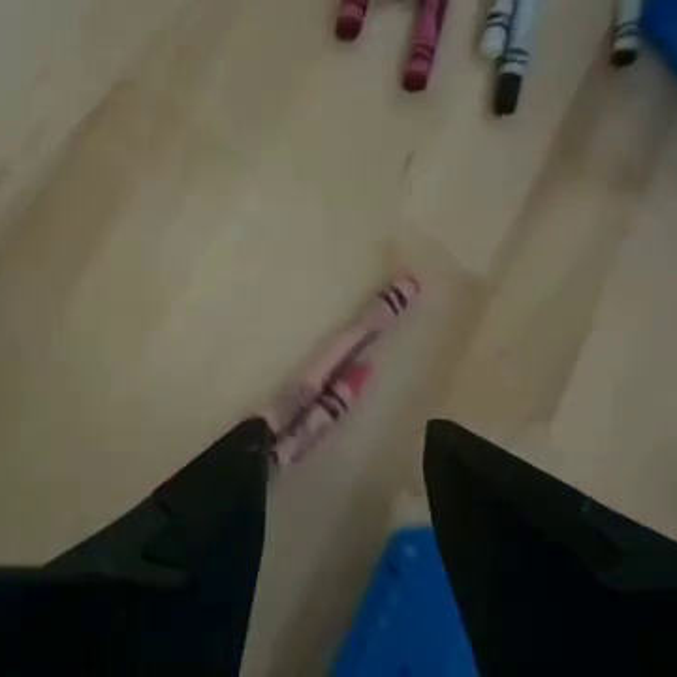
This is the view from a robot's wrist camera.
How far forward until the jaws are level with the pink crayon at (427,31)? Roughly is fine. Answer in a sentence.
To be level with the pink crayon at (427,31), the gripper must still advance 14 cm.
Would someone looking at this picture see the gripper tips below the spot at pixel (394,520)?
No.
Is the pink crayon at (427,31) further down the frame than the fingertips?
No.
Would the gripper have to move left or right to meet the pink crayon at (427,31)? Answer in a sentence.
From the hand's current position, the pink crayon at (427,31) is to the right.
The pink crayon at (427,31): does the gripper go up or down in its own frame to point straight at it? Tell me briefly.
Move the gripper up.
